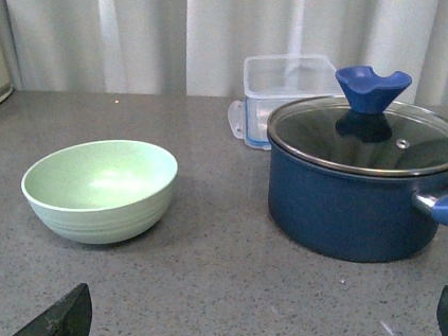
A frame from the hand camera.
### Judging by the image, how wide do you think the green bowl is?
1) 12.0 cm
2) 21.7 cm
1)

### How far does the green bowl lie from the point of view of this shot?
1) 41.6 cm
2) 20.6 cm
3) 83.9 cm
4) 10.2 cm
1)

